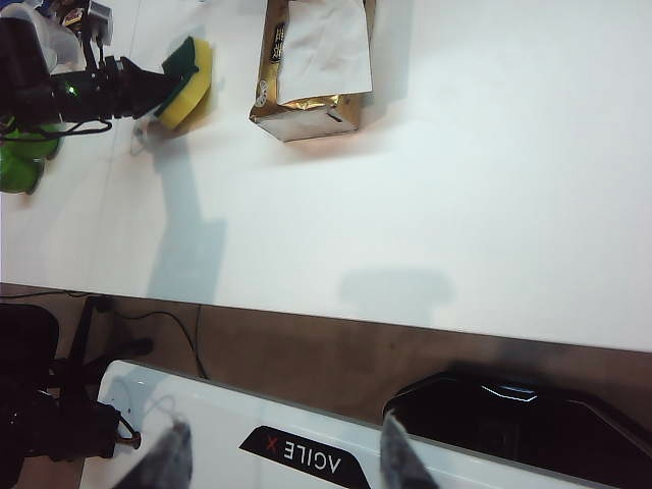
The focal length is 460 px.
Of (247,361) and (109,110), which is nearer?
(109,110)

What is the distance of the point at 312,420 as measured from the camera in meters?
0.417

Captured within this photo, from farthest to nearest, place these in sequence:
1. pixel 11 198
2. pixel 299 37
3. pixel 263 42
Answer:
pixel 11 198
pixel 263 42
pixel 299 37

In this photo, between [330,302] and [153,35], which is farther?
[153,35]

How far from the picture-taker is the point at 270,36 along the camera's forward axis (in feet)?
1.444

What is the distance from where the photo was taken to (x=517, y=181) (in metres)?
0.344

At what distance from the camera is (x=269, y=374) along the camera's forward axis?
4.691 ft

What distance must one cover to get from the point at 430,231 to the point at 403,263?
0.034 meters

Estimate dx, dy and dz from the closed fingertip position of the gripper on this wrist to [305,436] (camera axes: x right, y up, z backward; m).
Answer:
(-0.015, -0.134, -0.316)

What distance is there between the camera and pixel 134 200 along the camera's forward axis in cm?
65.4

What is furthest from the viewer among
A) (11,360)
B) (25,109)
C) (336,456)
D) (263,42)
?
(11,360)

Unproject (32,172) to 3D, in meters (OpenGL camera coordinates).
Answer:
(-0.546, 0.128, -0.847)

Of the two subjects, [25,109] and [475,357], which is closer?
[25,109]

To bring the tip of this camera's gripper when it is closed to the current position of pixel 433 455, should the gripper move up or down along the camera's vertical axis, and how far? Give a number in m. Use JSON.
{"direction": "down", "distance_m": 0.123}

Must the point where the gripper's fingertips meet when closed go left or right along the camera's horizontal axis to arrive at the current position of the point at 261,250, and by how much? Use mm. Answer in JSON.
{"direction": "left", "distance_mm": 66}

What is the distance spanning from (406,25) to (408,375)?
91.7 centimetres

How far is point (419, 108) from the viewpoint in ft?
1.328

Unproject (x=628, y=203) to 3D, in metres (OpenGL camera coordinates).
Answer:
(0.191, 0.026, -0.300)

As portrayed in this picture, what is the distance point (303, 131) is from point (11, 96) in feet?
1.075

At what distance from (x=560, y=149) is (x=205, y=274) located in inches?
15.17

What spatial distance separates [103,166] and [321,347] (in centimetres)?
81.0

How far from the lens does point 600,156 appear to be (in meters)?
0.314

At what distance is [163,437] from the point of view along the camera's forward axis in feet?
1.699

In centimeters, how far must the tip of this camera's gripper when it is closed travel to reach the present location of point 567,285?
27.3

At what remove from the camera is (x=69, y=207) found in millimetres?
766

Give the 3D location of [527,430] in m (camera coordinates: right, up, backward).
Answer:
(0.374, -0.359, -0.892)

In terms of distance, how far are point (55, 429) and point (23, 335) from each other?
3.939 ft
